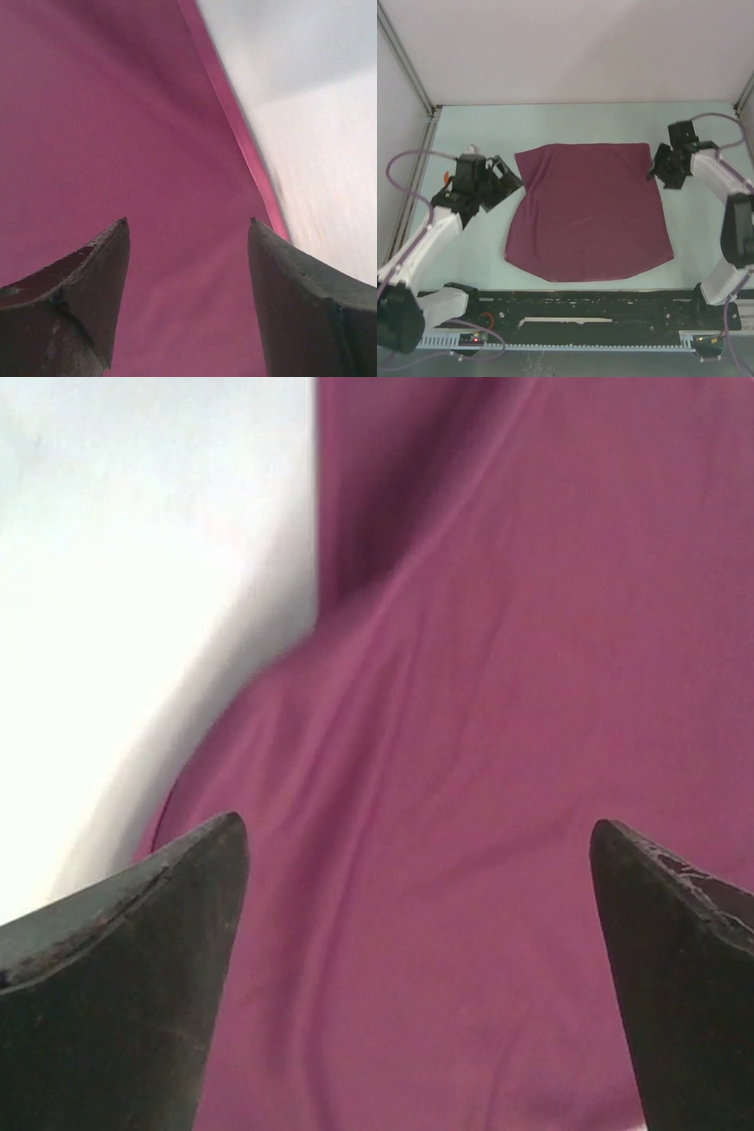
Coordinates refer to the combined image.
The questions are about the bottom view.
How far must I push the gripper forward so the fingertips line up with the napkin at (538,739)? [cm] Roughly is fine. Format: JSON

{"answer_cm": 14}

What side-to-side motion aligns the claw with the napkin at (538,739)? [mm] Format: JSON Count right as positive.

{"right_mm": 62}

